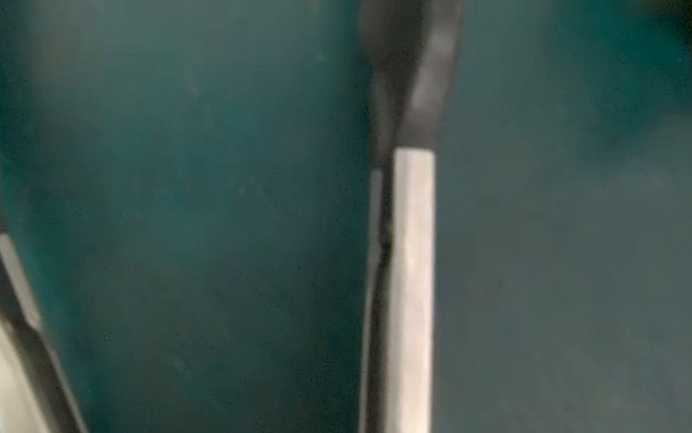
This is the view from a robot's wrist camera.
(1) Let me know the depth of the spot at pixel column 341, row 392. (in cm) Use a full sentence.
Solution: From the lens, the spot at pixel column 341, row 392 is about 10.1 cm away.
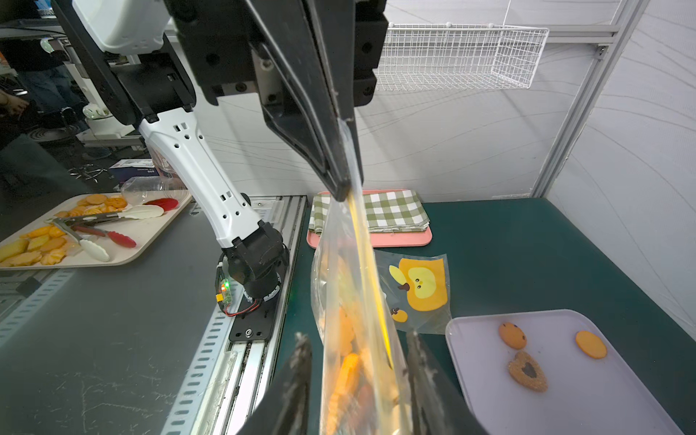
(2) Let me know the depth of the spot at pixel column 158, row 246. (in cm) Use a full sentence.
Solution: From the lens, the spot at pixel column 158, row 246 is about 58.7 cm away.
